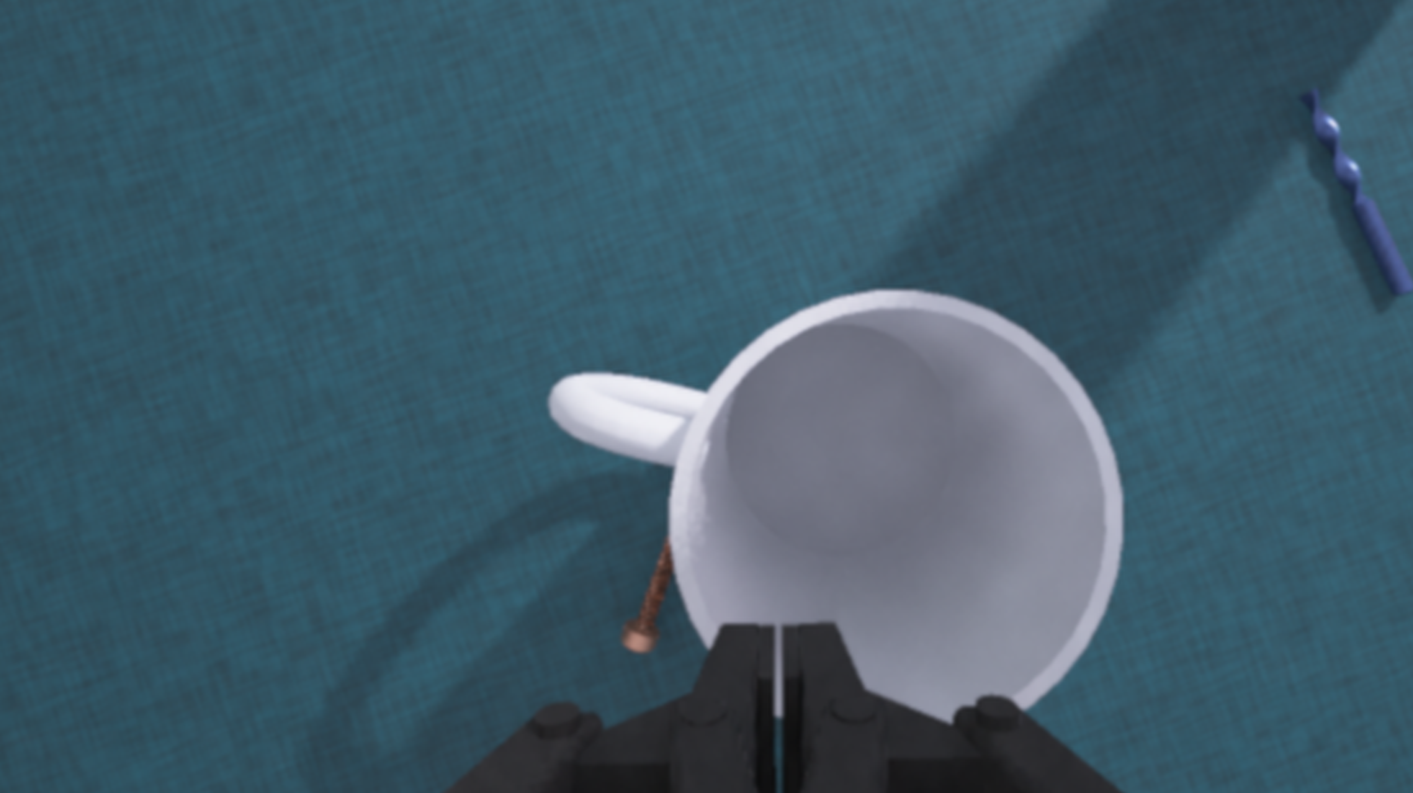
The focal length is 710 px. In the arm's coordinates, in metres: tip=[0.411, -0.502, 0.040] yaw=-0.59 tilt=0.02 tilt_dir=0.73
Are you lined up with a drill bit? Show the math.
Drill bit: pixel (1360, 204)
Where the gripper would land: (775, 503)
Error right in the picture ≈ 0.197 m
Error up in the picture ≈ 0.097 m
Picture right, in the arm's axes = (cos(yaw), sin(yaw)) = (cos(-0.59), sin(-0.59)) = (0.831, -0.556)
Picture up, in the arm's axes = (-sin(yaw), cos(yaw)) = (0.556, 0.831)
Move = error right · picture right + error up · picture up = 0.197 · (0.831, -0.556) + 0.097 · (0.556, 0.831) = (0.218, -0.029) m
New position = tip + move = (0.411, -0.502) + (0.218, -0.029) = (0.629, -0.531) m
Distance to move = √(0.218² + (-0.029)²) = 0.220 m
Lined up (within 0.02 m)? 0.220 ≥ 0.02, so no
